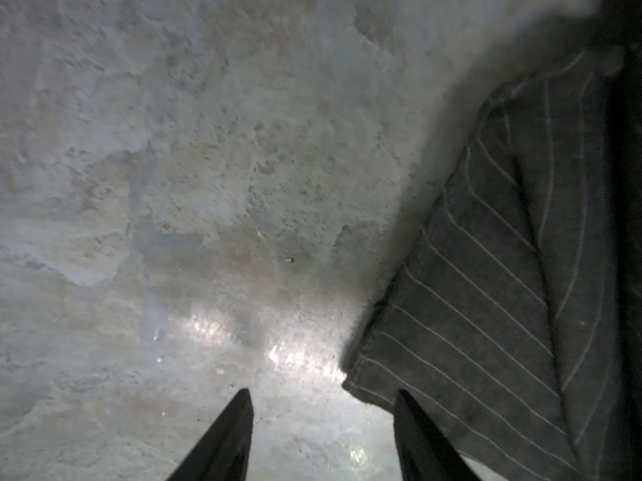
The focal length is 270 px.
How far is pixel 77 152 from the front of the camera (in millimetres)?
91

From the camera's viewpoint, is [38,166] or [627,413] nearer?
[38,166]

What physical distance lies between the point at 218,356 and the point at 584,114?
15.3cm

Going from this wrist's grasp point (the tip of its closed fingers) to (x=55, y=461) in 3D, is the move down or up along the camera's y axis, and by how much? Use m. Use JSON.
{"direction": "down", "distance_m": 0.041}

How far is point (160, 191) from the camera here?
0.095 metres

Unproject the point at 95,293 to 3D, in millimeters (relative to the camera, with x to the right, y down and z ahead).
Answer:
(-86, 19, 103)

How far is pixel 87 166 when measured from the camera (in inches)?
3.63

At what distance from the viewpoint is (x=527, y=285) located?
0.106m

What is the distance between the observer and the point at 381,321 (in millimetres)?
106

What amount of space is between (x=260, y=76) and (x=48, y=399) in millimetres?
149

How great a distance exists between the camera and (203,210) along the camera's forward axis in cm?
9.7

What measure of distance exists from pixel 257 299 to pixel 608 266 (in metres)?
0.131

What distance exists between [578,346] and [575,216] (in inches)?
2.09

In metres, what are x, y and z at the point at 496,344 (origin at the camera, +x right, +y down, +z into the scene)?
(0.075, 0.042, 0.114)

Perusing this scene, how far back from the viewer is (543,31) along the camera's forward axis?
0.284ft

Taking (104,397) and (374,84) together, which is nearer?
(374,84)

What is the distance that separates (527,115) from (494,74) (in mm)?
17

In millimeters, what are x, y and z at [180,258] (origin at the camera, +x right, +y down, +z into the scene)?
(-52, 6, 101)

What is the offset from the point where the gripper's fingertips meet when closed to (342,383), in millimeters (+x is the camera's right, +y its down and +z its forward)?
(9, 4, 20)

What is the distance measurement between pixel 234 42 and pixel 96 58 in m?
0.042

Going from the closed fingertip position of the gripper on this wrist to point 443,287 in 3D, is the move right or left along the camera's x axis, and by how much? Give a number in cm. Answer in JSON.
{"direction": "right", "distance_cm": 4.7}

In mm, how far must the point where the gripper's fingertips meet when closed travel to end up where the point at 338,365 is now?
24

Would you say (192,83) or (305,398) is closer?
(192,83)

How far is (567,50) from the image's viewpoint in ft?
0.289

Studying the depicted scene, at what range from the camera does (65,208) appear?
9.5 centimetres
